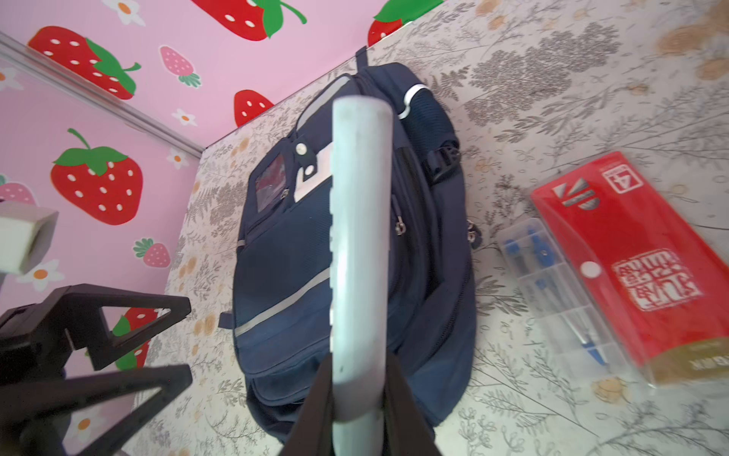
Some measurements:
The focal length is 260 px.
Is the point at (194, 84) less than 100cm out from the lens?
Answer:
Yes.
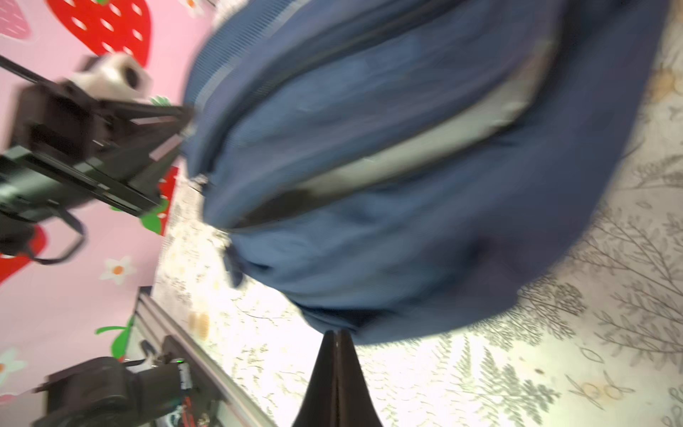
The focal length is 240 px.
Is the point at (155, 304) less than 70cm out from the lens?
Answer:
Yes.
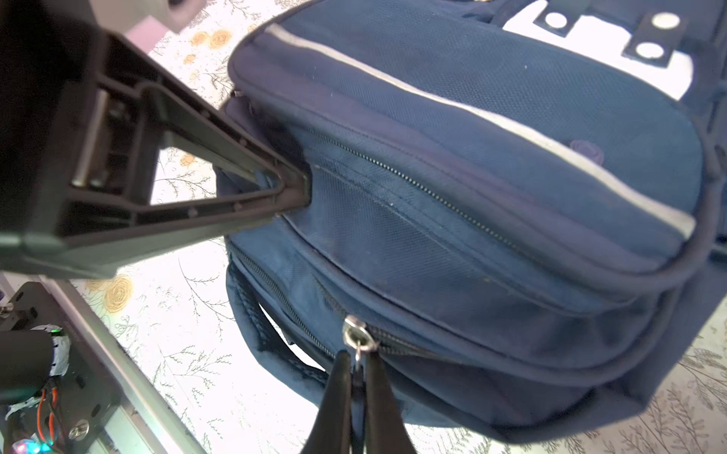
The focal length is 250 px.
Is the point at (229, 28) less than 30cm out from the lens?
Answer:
No.
